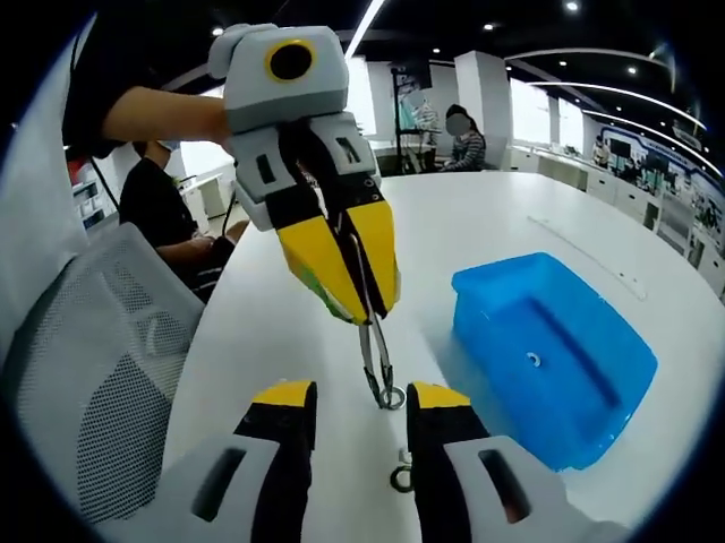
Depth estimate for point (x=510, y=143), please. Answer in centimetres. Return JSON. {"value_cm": 323.5}
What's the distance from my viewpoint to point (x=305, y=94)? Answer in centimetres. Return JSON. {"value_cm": 10.6}
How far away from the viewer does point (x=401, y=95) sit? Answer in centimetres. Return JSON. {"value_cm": 153.8}
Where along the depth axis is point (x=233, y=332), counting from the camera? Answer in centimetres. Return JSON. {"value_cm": 22.0}
